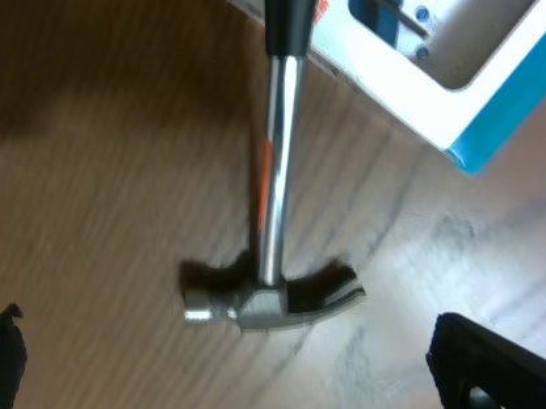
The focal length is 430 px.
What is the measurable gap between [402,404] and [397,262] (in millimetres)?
66

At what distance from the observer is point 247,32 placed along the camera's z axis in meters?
0.143

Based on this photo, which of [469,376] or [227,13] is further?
[227,13]

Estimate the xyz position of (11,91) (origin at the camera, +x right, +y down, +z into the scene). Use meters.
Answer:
(-0.094, -0.041, 0.142)

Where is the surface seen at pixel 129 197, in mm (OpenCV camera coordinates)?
(-55, -3, 156)

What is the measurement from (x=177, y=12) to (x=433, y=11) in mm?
82

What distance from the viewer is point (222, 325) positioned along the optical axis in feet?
0.572

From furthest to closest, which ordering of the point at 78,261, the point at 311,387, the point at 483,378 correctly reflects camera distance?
the point at 311,387 → the point at 78,261 → the point at 483,378

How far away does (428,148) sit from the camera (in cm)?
16.0

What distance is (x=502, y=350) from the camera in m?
0.080

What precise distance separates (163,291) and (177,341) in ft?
0.077

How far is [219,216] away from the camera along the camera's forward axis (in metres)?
0.161

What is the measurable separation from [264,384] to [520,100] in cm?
14.2

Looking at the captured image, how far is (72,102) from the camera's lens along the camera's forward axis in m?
0.145

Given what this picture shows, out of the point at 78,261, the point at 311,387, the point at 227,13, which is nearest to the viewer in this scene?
the point at 227,13

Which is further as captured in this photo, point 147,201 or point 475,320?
point 475,320

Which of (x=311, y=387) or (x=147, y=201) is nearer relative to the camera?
(x=147, y=201)

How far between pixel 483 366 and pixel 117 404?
0.517 feet

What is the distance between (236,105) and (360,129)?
0.147 ft

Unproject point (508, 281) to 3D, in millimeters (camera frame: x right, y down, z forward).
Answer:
(91, 30, 178)

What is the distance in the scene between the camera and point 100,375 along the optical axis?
0.177 meters

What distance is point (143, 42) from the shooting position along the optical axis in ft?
0.464

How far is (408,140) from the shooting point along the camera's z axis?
159 millimetres
